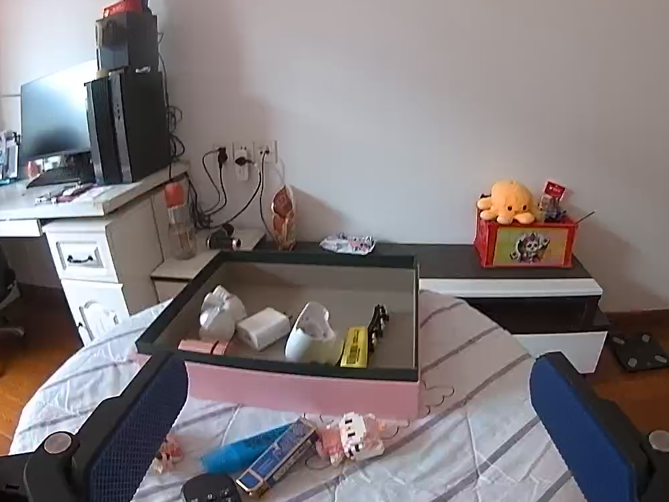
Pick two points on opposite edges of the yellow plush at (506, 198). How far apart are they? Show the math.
True size ~ 14.3 cm
Opposite edges: (506, 180), (506, 224)
Size in the image = 224 - 180 = 44 px
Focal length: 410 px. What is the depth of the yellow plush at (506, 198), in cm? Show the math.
Distance from the camera = focal length * true size / size in the image = 410 * 14.3 / 44 = 133.2 cm
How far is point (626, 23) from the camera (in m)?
1.157
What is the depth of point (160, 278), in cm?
127.3
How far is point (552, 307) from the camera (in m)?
1.244
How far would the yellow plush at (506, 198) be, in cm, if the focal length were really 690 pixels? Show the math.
Distance from the camera = focal length * true size / size in the image = 690 * 14.3 / 44 = 224.2 cm
